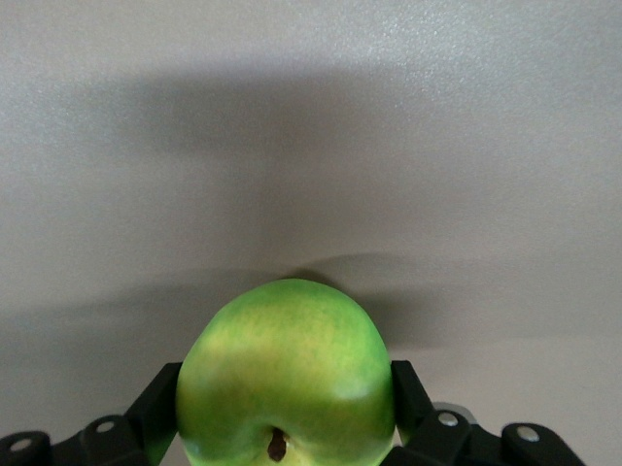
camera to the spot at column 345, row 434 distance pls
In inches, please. The camera is 4.5 inches from the spot at column 345, row 434.
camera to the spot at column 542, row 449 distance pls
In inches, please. The camera is 3.6 inches from the spot at column 542, row 449.
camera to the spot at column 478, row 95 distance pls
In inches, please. The camera is 5.3 inches from the spot at column 478, row 95.
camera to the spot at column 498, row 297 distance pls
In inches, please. The camera is 6.5 inches from the spot at column 498, row 297.
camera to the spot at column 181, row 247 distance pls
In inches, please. The camera is 6.4 inches from the spot at column 181, row 247.
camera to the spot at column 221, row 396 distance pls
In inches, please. The camera is 4.5 inches from the spot at column 221, row 396.
